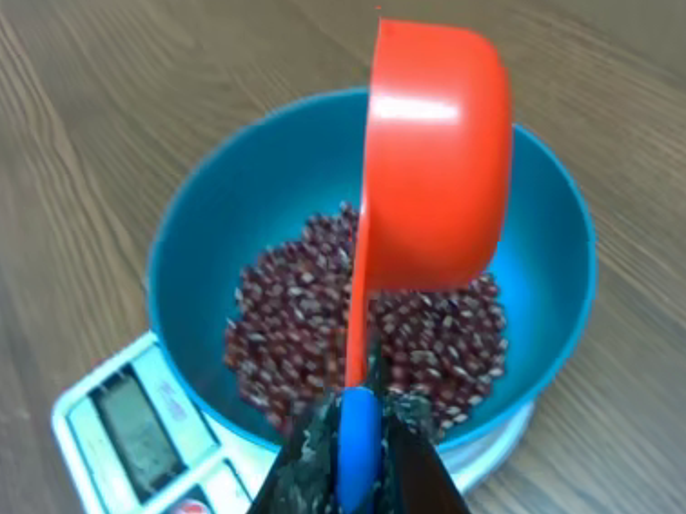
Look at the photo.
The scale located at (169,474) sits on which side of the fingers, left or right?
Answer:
left
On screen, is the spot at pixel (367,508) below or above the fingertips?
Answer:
below
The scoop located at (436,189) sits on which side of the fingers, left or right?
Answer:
right
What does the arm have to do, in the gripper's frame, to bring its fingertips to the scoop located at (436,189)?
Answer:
11 mm to the right; 31 mm up; 27 mm forward
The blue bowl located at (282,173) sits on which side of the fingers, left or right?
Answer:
left
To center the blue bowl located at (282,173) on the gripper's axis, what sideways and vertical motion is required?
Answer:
47 mm to the left; 29 mm down
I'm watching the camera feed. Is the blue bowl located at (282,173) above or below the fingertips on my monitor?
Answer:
above
